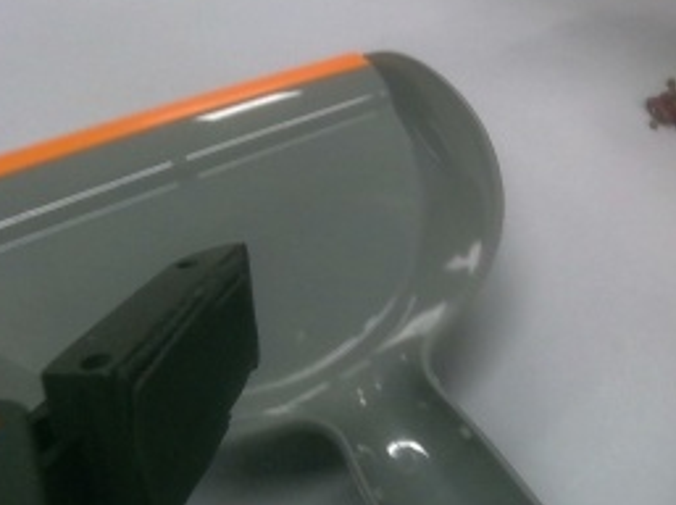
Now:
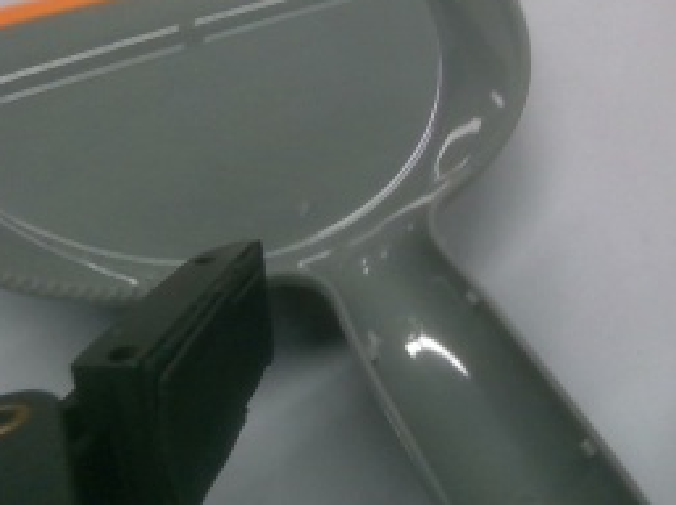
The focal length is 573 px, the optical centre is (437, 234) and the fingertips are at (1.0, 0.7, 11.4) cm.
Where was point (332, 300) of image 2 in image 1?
[332, 432]
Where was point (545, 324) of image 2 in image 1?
[530, 441]
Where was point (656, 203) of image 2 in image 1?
[625, 309]
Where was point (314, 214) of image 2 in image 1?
[310, 342]
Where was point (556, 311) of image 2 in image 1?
[540, 426]
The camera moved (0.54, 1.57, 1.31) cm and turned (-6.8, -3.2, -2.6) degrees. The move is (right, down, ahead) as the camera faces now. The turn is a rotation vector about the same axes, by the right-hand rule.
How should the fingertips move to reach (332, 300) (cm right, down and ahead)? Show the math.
Same point in image 1: (332, 432)
Lens distortion: small
Without the rotation = (332, 432) rotated by (6.8, 3.2, 2.6) degrees = (361, 353)
Parallax in y = 353 − 300 = 53 px
Pixels from centre = 353 − 234 = 119 px
Depth = (focal length × move down − pixels from centre × move ahead) ÷ parallax = (573 × 1.57 − 119 × 1.31) ÷ 53 = (899.61 − 155.89) ÷ 53 = 743.72 ÷ 53 = 14.0 cm
Right of the camera = (x − centre x) × depth ÷ focal length = (332 − 437) × 14.0 ÷ 573 = -2.6 cm
Down from the camera = (y − centre y) × depth ÷ focal length = (300 − 234) × 14.0 ÷ 573 = 1.6 cm
From the fingertips = (right, down, depth) − fingertips = (-2.6, 1.6, 14.0) − (1.0, 0.7, 11.4) = (-3.6, 0.9, 2.6) cm
Between the fingers? no
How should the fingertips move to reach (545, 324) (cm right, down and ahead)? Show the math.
Same point in image 1: (530, 441)
Lens distortion: small
Without the rotation = (530, 441) rotated by (6.8, 3.2, 2.6) degrees = (552, 373)
Parallax in y = 373 − 324 = 49 px
Pixels from centre = 373 − 234 = 139 px
Depth = (focal length × move down − pixels from centre × move ahead) ÷ parallax = (573 × 1.57 − 139 × 1.31) ÷ 49 = (899.61 − 182.09) ÷ 49 = 717.52 ÷ 49 = 14.6 cm
Right of the camera = (x − centre x) × depth ÷ focal length = (545 − 437) × 14.6 ÷ 573 = 2.8 cm
Down from the camera = (y − centre y) × depth ÷ focal length = (324 − 234) × 14.6 ÷ 573 = 2.3 cm
From the fingertips = (right, down, depth) − fingertips = (2.8, 2.3, 14.6) − (1.0, 0.7, 11.4) = (1.8, 1.6, 3.2) cm
Between the fingers? no
